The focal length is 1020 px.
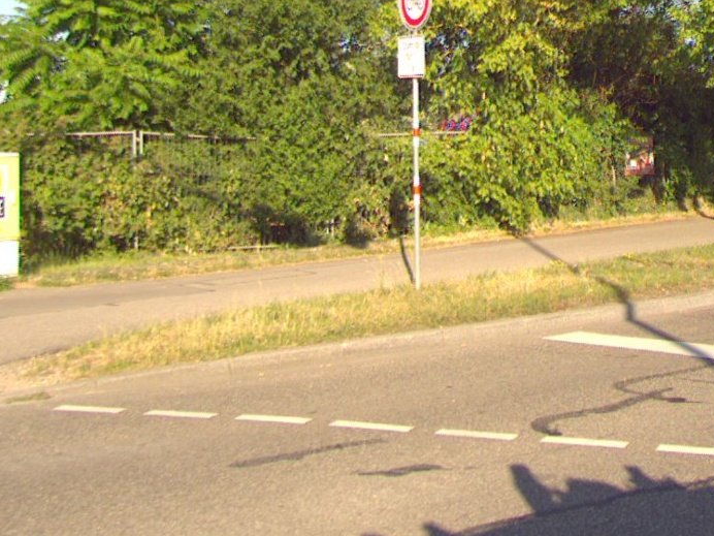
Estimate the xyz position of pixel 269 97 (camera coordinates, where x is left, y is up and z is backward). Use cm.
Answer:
(144, 276, -1734)

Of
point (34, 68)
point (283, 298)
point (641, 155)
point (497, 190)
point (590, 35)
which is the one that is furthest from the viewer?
point (641, 155)

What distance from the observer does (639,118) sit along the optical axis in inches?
916

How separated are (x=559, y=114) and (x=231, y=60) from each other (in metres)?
6.60

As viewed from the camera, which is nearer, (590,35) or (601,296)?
(601,296)

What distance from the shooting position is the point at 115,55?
16.9m

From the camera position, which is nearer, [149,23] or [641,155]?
[149,23]

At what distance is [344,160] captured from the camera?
17948 mm

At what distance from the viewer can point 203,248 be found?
56.2ft

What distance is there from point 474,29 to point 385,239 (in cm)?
424

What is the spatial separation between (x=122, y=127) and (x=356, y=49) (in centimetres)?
426

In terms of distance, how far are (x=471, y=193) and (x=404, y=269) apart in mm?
5315

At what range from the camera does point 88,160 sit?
53.6 feet

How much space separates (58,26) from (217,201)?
14.0ft

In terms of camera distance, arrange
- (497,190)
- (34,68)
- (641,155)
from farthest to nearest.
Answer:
1. (641,155)
2. (497,190)
3. (34,68)

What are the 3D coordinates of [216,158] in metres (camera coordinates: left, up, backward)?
(2.30, 1.76, -17.45)

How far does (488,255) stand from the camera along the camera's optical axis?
15.0m

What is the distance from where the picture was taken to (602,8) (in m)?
17.5

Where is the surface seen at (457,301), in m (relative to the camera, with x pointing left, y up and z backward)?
(-1.03, -0.32, -10.38)

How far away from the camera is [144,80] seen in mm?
16491

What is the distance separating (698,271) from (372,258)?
472 centimetres

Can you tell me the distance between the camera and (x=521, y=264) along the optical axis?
1306 centimetres
